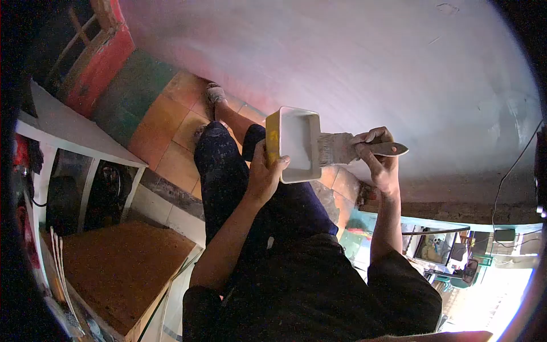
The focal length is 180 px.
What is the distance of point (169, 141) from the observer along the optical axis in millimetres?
800

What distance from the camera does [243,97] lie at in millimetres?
908

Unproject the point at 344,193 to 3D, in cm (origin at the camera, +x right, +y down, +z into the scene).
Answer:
(44.0, 15.5, 114.8)

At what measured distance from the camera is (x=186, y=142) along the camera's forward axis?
827 millimetres

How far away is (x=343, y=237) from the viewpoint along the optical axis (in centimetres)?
115.7

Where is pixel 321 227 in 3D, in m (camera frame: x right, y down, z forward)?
(0.111, 0.153, 0.454)

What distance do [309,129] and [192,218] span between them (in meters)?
0.786

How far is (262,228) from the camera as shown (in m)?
0.426

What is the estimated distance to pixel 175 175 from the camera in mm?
814

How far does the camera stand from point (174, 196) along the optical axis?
0.809 metres

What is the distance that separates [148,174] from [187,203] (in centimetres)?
28.6

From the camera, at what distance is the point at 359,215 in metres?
1.169

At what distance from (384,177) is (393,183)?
0.032 meters

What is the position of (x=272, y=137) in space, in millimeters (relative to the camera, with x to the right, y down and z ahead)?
(-16, -70, 362)

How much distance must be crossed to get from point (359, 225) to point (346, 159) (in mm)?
1024

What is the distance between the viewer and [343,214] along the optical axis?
1.126 m
